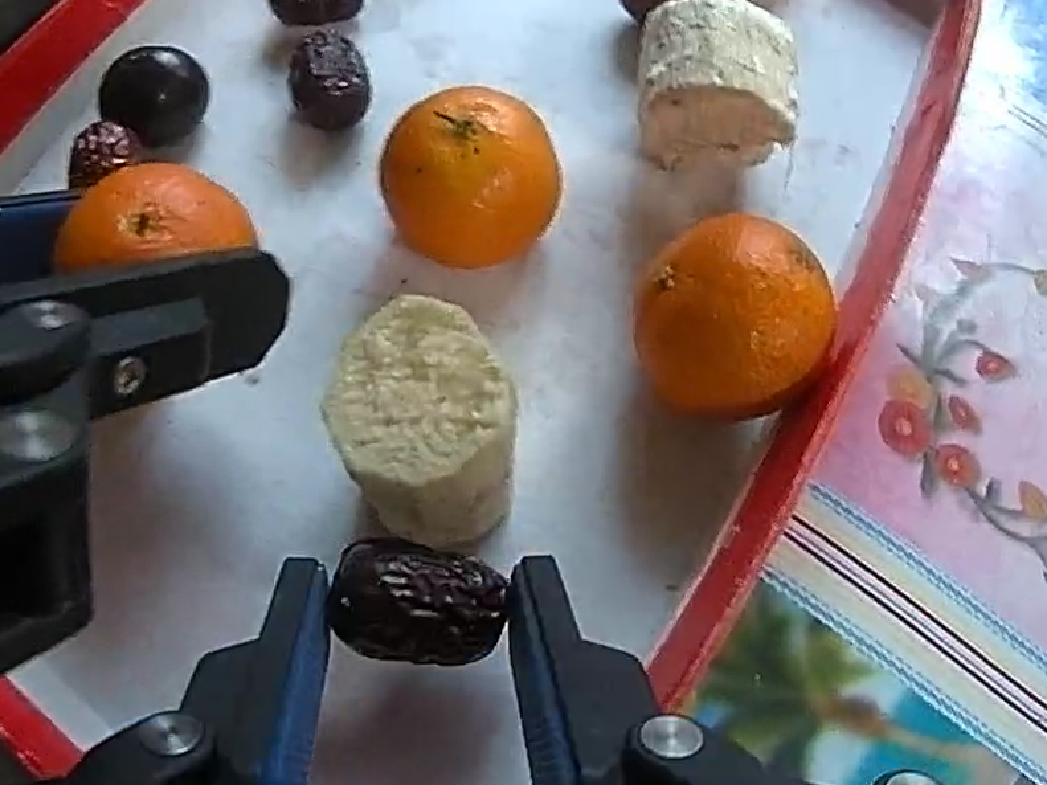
the small orange fruit at x=470, y=174, width -> about 3.3 cm
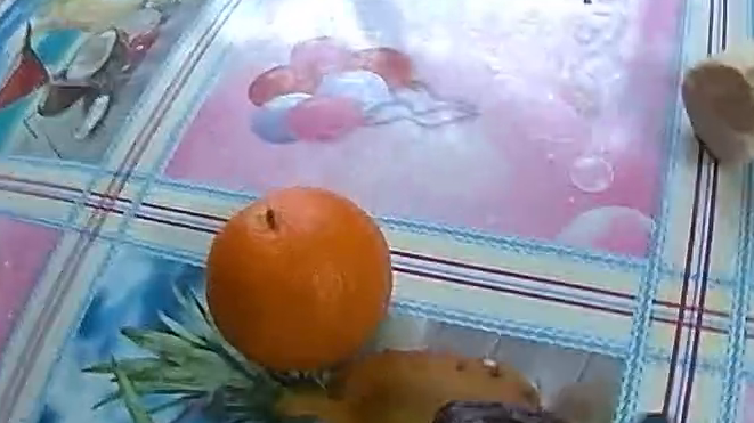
the orange at x=296, y=270, width -> about 3.5 cm
